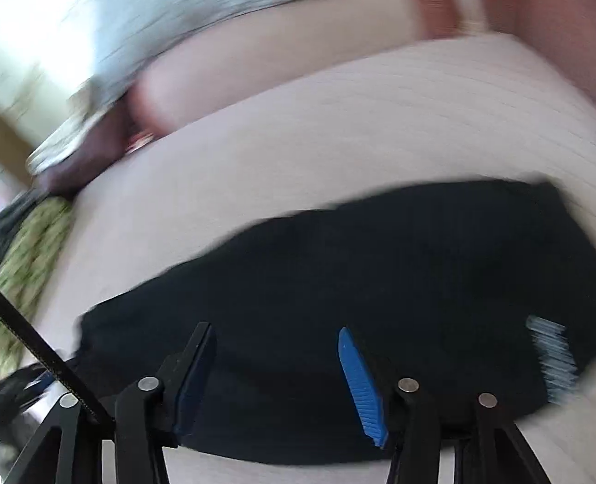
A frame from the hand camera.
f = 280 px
Give me the depth of the pants at pixel [373, 287]. Answer in millimetres.
Answer:
about 176 millimetres
Depth check: which is nearer the camera, point [181, 405] or point [250, 64]?
Answer:
point [181, 405]
